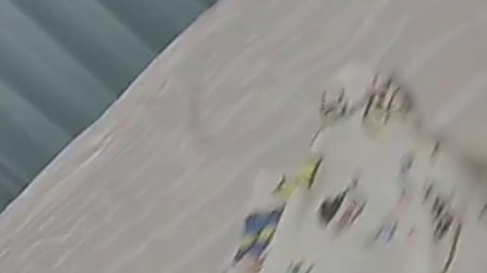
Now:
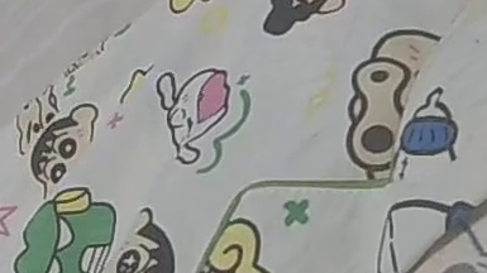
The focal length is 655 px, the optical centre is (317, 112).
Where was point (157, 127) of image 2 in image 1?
out of view
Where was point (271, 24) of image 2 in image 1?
out of view
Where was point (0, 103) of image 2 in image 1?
out of view
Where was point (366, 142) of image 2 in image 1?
out of view
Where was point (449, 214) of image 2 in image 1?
out of view
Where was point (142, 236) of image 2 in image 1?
out of view
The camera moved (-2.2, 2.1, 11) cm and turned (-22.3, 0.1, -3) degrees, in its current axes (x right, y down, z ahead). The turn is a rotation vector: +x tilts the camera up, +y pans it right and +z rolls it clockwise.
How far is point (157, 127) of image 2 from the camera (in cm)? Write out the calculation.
In image 1: out of view, so can't triangulate
Depth ~ 26.7 cm
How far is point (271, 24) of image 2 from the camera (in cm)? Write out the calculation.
In image 1: out of view, so can't triangulate
Depth ~ 25.2 cm
